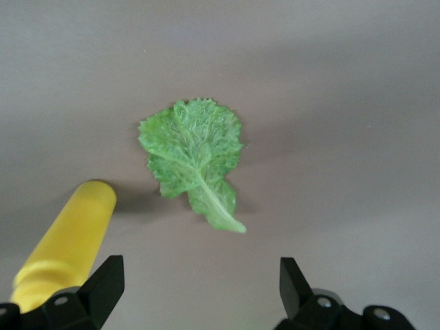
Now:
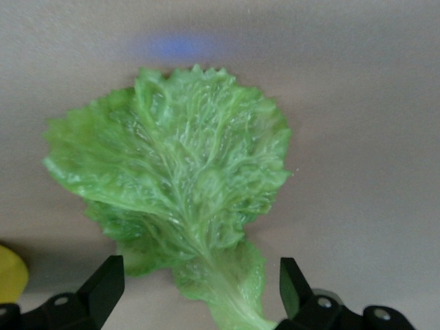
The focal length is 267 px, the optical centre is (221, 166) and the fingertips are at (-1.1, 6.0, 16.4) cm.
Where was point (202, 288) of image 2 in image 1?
[203, 204]
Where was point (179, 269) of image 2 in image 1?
[191, 192]
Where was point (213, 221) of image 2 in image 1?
[208, 170]
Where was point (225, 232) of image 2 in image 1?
[213, 175]
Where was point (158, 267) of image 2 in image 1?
[181, 191]
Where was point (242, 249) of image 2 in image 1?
[222, 186]
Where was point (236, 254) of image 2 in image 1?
[219, 188]
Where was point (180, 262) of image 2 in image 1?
[192, 188]
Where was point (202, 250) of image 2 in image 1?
[202, 182]
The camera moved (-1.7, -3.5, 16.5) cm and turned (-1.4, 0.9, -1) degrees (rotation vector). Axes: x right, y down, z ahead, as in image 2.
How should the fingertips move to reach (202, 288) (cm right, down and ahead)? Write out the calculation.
Match in image 1: (203, 204)
Lens distortion: small
Corrected for the turn = (203, 204) rotated by (1.4, -0.9, 1) degrees = (198, 197)
Disparity in y = 197 − 288 = -91 px
Pixels from centre = 197 − 166 = 31 px
Depth = (focal length × move down − pixels from centre × move ahead) / disparity = (267 × (-3.5) − 31 × 16.5) / (-91) = (-934.5 − 511.5) / (-91) = -1446 / (-91) = 15.9 cm
Right of the camera = (x − centre x) × depth / focal length = (202 − 221) × 15.9 / 267 = -1.1 cm
Down from the camera = (y − centre y) × depth / focal length = (288 − 166) × 15.9 / 267 = 7.3 cm
Offset = (right, down, depth) − fingertips = (-1.1, 7.3, 15.9) − (-1.1, 6.0, 16.4) = (0.0, 1.3, -0.5) cm
Is that point where the fingertips would close? maybe
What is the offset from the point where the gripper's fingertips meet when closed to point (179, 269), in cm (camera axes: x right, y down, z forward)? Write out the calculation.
Match in image 1: (191, 192)
Lens distortion: small
Corrected for the turn = (191, 192) rotated by (1.4, -0.9, 1) degrees = (186, 185)
Disparity in y = 185 − 269 = -84 px
Pixels from centre = 185 − 166 = 19 px
Depth = (focal length × move down − pixels from centre × move ahead) / disparity = (267 × (-3.5) − 19 × 16.5) / (-84) = (-934.5 − 313.5) / (-84) = -1248 / (-84) = 14.9 cm
Right of the camera = (x − centre x) × depth / focal length = (179 − 221) × 14.9 / 267 = -2.3 cm
Down from the camera = (y − centre y) × depth / focal length = (269 − 166) × 14.9 / 267 = 5.7 cm
Offset = (right, down, depth) − fingertips = (-2.3, 5.7, 14.9) − (-1.1, 6.0, 16.4) = (-1.2, -0.3, -1.5) cm
Is that point where the fingertips would close? yes
